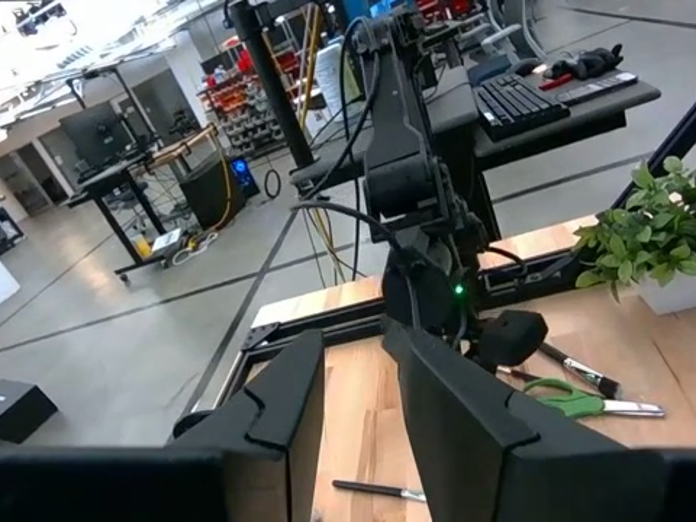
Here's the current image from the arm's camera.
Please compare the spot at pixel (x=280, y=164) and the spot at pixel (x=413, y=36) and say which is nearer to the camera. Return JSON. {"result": "spot at pixel (x=413, y=36)"}
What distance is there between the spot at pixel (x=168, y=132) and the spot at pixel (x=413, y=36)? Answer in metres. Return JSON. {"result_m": 5.48}
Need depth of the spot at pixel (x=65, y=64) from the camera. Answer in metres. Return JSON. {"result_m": 5.12}
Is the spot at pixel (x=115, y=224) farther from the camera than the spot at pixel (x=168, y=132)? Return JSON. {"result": false}
